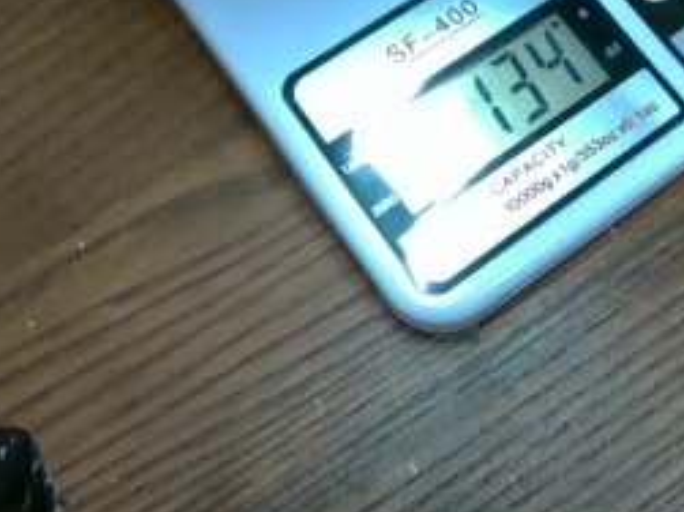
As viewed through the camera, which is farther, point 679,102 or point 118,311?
point 118,311

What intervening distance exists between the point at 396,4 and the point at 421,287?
0.204ft

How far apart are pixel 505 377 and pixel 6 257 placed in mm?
112

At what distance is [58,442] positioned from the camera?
193 millimetres

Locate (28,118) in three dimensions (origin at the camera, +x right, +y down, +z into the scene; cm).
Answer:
(-7.2, -3.3, 21.8)

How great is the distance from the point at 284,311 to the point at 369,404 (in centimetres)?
2.7

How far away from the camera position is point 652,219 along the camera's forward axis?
18.6cm

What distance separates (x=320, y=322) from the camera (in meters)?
0.191

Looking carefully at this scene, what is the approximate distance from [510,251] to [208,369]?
67mm

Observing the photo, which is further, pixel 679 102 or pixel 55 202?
pixel 55 202

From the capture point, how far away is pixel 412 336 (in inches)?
7.36

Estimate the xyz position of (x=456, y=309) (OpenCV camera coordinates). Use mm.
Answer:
(23, 10, 172)

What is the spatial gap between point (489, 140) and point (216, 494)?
88mm

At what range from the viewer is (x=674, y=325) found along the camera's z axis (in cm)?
17.8

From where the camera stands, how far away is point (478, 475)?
177 millimetres

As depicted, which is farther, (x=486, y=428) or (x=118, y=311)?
(x=118, y=311)

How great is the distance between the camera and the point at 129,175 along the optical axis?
0.209m

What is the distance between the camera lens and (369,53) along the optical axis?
0.186 metres

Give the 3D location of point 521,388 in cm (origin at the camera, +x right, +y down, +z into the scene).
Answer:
(3.7, 2.7, 18.0)

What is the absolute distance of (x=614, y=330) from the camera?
0.591 feet

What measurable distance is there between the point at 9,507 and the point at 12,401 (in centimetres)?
10.5
